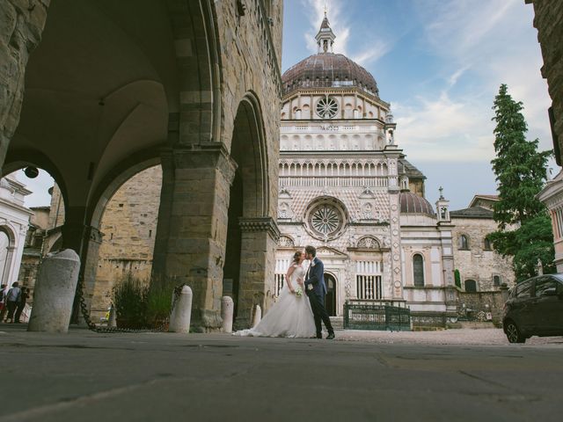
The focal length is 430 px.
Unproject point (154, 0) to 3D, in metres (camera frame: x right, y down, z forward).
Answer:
(-2.14, -3.55, 7.27)

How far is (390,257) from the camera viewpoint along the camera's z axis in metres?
32.0

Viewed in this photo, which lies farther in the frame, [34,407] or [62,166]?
[62,166]

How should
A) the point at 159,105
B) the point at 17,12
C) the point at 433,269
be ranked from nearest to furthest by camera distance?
the point at 17,12, the point at 159,105, the point at 433,269

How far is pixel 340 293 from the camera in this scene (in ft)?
103

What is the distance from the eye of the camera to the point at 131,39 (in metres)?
8.54

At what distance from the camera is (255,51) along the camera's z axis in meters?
9.98

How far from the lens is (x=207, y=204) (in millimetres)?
6633

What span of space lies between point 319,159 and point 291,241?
7.19 meters

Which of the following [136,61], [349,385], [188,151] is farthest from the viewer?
[136,61]

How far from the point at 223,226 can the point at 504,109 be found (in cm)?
1975

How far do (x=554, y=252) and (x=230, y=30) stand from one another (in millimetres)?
18050

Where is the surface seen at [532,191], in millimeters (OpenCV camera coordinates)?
(11819, -931, 20328)

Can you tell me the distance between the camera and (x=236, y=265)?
1232 cm

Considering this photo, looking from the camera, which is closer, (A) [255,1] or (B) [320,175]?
(A) [255,1]

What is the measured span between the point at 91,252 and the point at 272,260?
212 inches

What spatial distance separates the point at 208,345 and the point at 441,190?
38.3 m

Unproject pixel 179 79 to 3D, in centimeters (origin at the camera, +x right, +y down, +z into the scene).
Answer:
(-167, -217, 711)

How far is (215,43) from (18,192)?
670 inches

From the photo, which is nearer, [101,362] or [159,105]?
[101,362]

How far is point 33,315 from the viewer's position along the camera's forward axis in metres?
4.82

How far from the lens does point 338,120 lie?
36.7 metres

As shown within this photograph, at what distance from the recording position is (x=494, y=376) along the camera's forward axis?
1.71m
